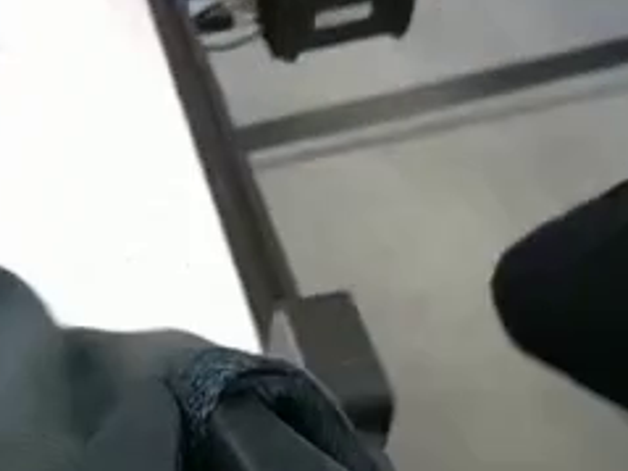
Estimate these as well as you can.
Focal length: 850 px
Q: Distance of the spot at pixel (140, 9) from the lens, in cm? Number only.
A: 49.1
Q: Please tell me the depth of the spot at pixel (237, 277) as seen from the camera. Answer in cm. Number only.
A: 36.8
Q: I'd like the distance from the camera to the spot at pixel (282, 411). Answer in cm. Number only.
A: 10.3
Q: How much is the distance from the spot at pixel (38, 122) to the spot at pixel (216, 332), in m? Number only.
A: 0.162
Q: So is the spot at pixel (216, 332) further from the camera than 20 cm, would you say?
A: Yes.
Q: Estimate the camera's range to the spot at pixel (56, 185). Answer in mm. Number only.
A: 402
